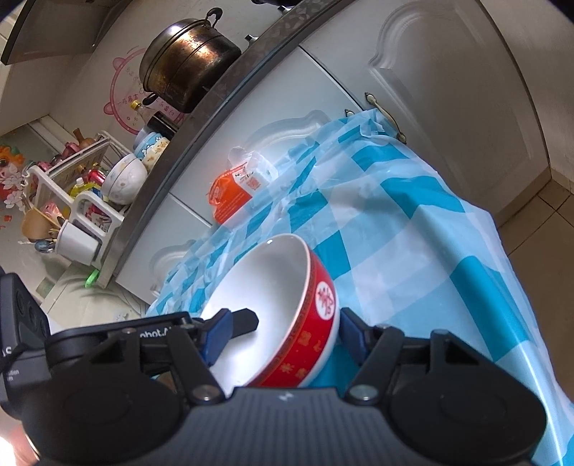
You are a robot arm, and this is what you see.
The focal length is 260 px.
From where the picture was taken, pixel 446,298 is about 11.3 centimetres away.
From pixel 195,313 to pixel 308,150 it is 31.8 centimetres.
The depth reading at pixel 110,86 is 74.3 centimetres.
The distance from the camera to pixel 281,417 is 4.8 centimetres.
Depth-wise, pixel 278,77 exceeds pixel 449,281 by 27.1 centimetres.
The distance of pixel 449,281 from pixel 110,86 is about 120.7 centimetres.
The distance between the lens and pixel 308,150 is 43.3 centimetres.
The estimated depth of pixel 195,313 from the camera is 35.9 centimetres.
